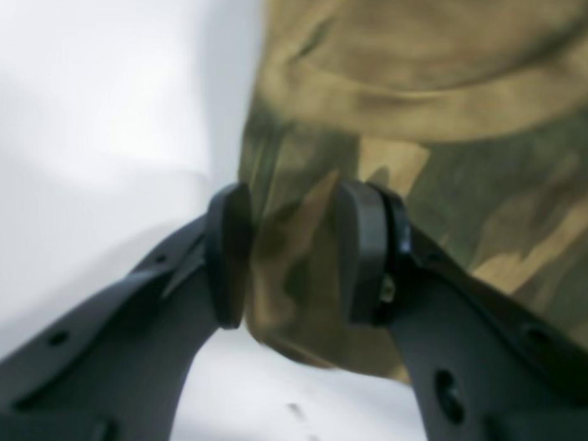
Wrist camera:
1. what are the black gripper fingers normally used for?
grasping and picking things up
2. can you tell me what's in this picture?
a black two-fingered gripper is reaching toward a crumpled brown and dark green patterned cloth lying on a white surface.
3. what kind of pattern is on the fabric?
blotchy camouflage-like patches
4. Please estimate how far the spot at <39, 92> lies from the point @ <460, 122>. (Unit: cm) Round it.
~18 cm.
